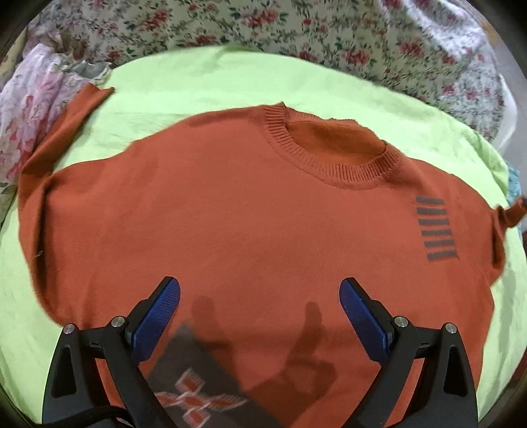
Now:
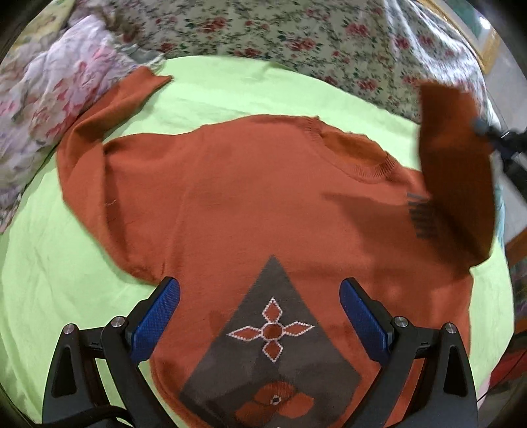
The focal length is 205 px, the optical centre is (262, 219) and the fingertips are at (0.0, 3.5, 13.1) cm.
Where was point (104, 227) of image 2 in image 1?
[35, 281]
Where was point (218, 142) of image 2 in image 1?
[149, 159]
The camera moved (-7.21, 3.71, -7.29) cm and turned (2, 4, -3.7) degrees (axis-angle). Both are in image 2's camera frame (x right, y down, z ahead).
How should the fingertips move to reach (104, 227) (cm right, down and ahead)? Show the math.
Same point in image 1: (35, 281)
Lens distortion: too large to triangulate
Depth ~ 14.5 cm
Right of the camera ~ -14.3 cm
Down from the camera ~ 0.8 cm
From the fingertips = (right, down, depth) - fingertips = (-14.3, 0.8, 14.5) - (0.0, 3.5, 13.1) = (-14.3, -2.7, 1.4) cm
Is that point where the fingertips would close? no
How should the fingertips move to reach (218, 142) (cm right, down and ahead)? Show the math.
Same point in image 1: (149, 159)
Lens distortion: too large to triangulate
Depth ~ 24.0 cm
Right of the camera ~ -5.5 cm
Down from the camera ~ -9.7 cm
From the fingertips = (right, down, depth) - fingertips = (-5.5, -9.7, 24.0) - (0.0, 3.5, 13.1) = (-5.5, -13.2, 10.9) cm
Is that point where the fingertips would close? no
